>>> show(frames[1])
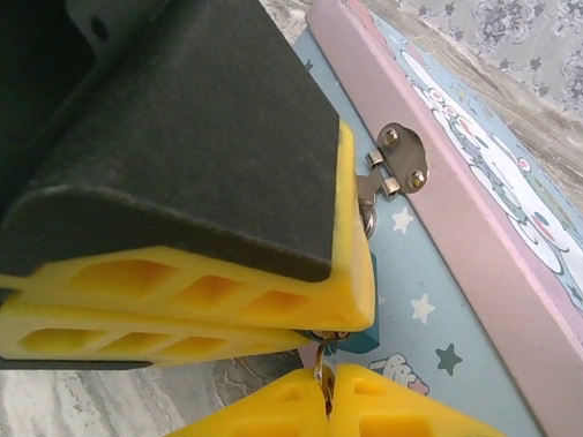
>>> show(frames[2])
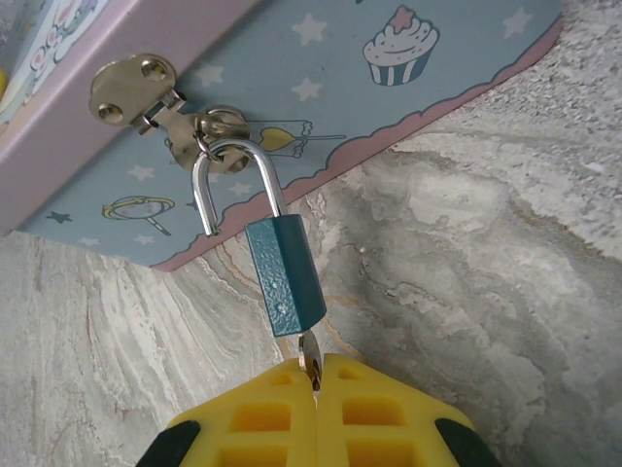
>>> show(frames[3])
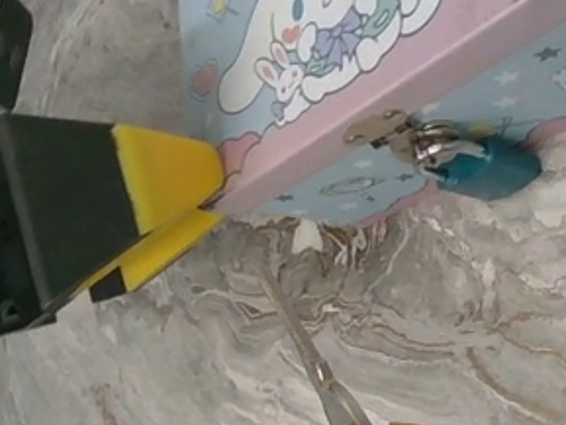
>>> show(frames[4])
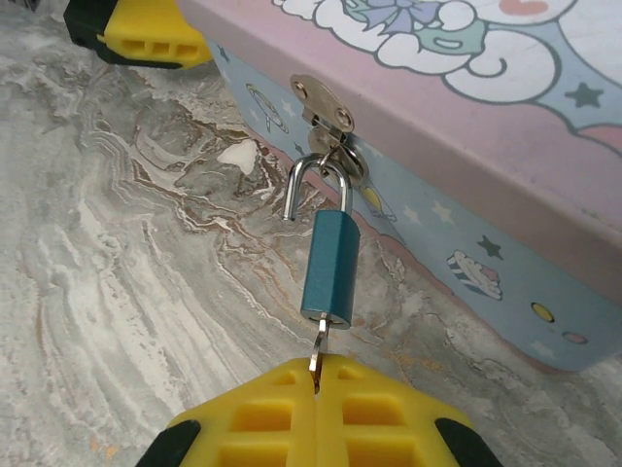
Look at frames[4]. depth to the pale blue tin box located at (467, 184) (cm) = 7.0
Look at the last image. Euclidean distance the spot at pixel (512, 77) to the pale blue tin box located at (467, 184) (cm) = 2.0
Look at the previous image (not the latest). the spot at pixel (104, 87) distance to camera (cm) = 56.2
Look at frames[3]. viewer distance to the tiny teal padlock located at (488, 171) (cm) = 22.8
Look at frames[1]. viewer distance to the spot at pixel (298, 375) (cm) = 8.7
